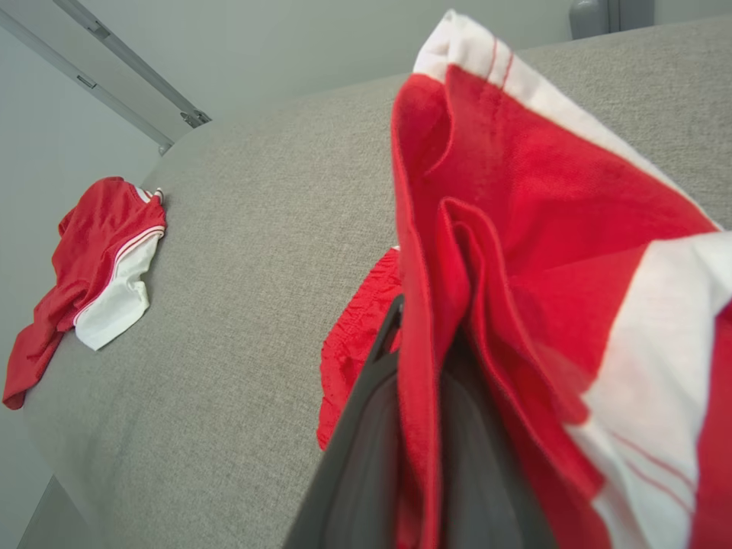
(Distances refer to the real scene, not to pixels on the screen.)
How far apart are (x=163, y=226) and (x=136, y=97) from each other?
0.656 meters

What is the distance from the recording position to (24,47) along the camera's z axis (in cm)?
74.4

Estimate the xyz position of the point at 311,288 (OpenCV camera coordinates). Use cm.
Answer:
(-3.5, 0.9, 25.6)

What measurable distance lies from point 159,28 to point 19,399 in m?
0.689

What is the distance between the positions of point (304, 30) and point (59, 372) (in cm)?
59.7

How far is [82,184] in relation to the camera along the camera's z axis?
847 mm

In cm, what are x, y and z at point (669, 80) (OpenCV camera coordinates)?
(16.8, -10.8, 18.7)

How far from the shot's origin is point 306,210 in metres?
0.298

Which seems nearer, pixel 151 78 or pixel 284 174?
pixel 284 174

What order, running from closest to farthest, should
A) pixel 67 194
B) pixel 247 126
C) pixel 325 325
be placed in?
1. pixel 325 325
2. pixel 247 126
3. pixel 67 194

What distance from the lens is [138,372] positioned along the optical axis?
1.099ft

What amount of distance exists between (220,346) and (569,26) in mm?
558

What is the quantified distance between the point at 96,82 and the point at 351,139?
812mm

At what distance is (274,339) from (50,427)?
0.309 meters

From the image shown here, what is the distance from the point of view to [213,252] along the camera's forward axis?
346 millimetres

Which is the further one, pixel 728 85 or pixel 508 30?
pixel 508 30

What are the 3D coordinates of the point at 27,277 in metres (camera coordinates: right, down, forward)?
(-0.672, 0.007, 0.796)

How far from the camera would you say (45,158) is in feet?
2.620

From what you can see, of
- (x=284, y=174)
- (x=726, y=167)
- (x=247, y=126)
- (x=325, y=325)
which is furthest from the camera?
(x=247, y=126)

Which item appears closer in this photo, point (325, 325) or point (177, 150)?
point (325, 325)

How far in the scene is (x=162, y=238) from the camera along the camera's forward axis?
16.41 inches

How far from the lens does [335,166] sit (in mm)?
305

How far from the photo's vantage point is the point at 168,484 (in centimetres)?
26.2
